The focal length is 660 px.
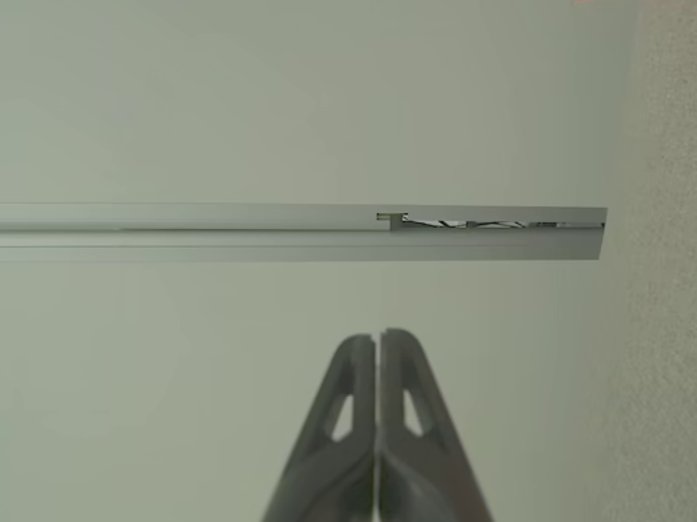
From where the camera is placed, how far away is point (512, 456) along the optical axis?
83.3 centimetres

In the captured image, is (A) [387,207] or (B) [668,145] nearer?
(B) [668,145]

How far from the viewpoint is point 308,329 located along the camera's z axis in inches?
30.86

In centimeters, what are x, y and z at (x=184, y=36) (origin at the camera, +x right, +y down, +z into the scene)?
(-16.6, -22.7, 67.4)

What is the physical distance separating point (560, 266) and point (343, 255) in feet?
0.81

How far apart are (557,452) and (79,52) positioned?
28.31 inches

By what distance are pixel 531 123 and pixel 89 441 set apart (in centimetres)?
67.8

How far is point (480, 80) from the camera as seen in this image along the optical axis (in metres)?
0.67

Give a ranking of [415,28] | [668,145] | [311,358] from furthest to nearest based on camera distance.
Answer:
[311,358]
[415,28]
[668,145]

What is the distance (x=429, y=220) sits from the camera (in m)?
0.73

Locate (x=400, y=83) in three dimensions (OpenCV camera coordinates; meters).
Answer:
(0.052, -0.182, 0.677)

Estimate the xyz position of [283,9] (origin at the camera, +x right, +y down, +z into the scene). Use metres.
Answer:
(-0.065, -0.248, 0.659)

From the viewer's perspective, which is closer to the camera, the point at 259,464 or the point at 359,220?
the point at 359,220

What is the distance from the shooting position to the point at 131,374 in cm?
82.0

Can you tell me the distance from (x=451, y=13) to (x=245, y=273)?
0.36 m

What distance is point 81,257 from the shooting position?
0.77 m

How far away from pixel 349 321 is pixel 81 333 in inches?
12.95

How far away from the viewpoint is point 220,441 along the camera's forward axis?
0.85 metres

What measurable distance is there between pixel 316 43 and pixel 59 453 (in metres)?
0.63

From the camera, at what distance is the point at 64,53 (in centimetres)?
68.7

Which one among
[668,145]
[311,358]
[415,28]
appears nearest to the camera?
[668,145]

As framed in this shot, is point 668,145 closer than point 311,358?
Yes

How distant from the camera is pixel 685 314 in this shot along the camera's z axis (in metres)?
0.27
